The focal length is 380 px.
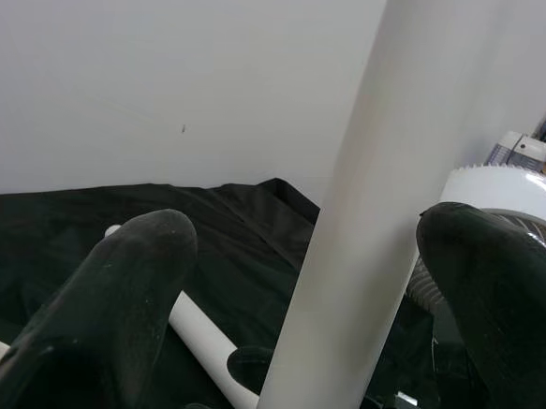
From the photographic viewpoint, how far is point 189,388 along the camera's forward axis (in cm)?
30.9

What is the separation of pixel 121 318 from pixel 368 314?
71mm

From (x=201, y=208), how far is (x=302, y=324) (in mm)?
498

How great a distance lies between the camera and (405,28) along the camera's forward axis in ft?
0.317

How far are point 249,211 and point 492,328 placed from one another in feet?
1.881

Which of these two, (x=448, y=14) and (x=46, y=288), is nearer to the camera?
(x=448, y=14)

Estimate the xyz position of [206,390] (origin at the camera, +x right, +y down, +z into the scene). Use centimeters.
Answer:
(-5.4, 15.1, 31.3)

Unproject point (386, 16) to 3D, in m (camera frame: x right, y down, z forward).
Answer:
(0.031, -0.051, 0.103)

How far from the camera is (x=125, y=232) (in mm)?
77

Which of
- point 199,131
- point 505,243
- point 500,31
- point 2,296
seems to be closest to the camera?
point 505,243

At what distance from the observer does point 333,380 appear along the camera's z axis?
0.380 feet

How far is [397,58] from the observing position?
9.8cm

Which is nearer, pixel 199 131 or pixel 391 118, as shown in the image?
pixel 391 118

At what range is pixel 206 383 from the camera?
32.0cm

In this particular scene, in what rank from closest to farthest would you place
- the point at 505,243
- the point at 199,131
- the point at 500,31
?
the point at 505,243, the point at 500,31, the point at 199,131

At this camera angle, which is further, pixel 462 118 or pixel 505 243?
pixel 462 118

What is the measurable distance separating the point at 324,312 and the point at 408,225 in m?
0.034

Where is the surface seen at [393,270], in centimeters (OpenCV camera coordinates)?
(3.4, 1.8, 10.6)

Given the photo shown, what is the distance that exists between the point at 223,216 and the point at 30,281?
0.286m

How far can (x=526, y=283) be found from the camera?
2.49 inches

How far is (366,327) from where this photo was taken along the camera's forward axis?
11.0 centimetres

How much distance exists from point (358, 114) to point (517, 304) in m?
0.063

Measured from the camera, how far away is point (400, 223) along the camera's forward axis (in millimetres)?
103
